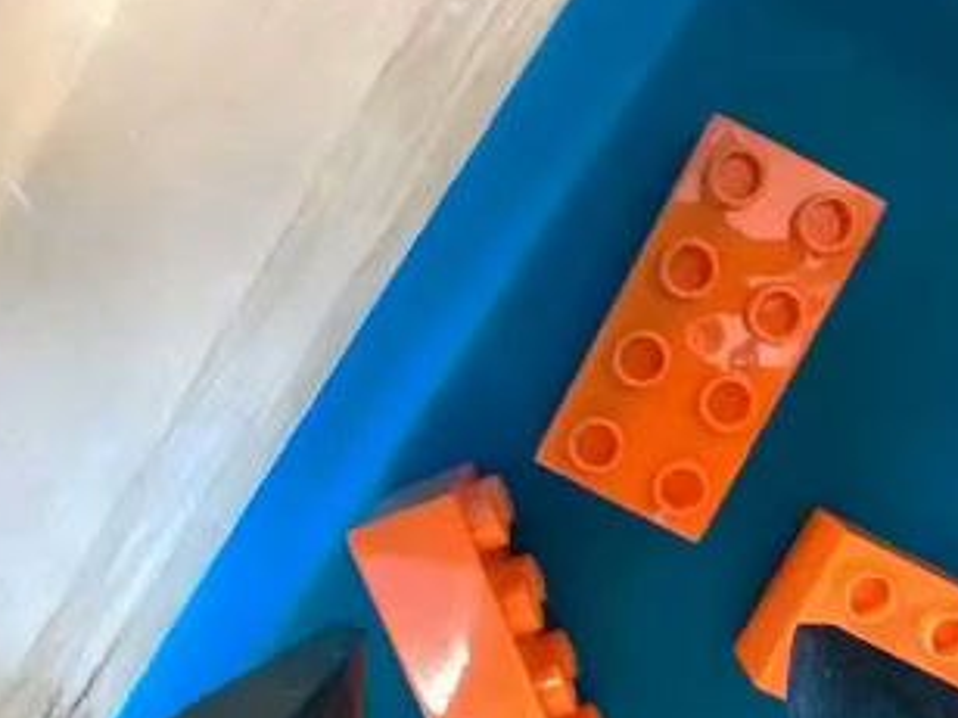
Suppose a tracker confused the two and placed the smaller orange block at <458, 589> at the long orange block at <763, 228>'s location. In the image, is its error toward the left or right?
Options: right | left
Answer: right
To make the smaller orange block at <458, 589>'s bounding box enclose the long orange block at <763, 228> as well, do you extend it on the left or right side?
Options: left | right
Answer: right
Which of the smaller orange block at <458, 589> or the long orange block at <763, 228> has the larger y coordinate if y increases upward in the image?
Options: the long orange block | the smaller orange block
Answer: the long orange block
